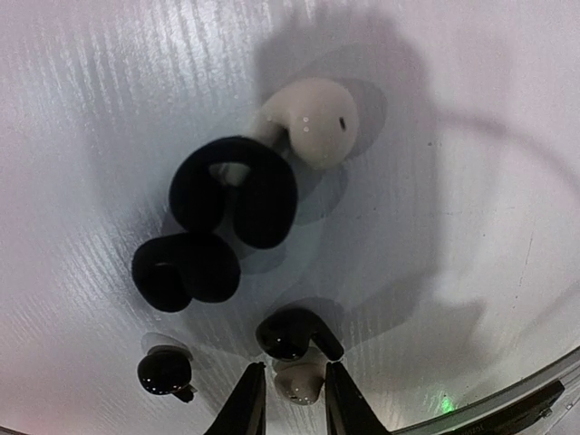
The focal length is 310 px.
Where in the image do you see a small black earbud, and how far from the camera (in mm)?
[165,372], 87 mm

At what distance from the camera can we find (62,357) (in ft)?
0.303

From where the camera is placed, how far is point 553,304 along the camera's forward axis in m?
0.108

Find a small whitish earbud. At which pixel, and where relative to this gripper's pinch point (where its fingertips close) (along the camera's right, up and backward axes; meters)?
(294,385), offset (0.000, -0.003, 0.002)

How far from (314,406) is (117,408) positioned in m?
0.092

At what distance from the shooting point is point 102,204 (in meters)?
0.067

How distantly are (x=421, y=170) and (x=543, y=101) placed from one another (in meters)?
0.047

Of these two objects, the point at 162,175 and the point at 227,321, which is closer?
the point at 162,175

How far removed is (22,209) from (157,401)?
0.094 metres

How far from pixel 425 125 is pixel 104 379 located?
0.144 metres

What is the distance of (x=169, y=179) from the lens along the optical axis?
6.7 centimetres

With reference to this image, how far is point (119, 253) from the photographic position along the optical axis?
0.242 feet

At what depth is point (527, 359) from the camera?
0.427 ft

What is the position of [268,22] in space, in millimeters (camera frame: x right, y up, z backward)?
(-5, 39, -54)

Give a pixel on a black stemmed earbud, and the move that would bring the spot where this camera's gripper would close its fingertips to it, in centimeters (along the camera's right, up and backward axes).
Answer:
[294, 333], offset (0.0, 2.0, 1.1)

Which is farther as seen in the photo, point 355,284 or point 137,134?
point 355,284

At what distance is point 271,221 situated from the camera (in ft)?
0.205

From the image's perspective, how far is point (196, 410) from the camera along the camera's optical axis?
112 millimetres

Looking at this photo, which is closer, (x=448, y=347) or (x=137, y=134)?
(x=137, y=134)

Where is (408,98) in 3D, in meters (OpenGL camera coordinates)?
(0.027, 0.027, -0.063)
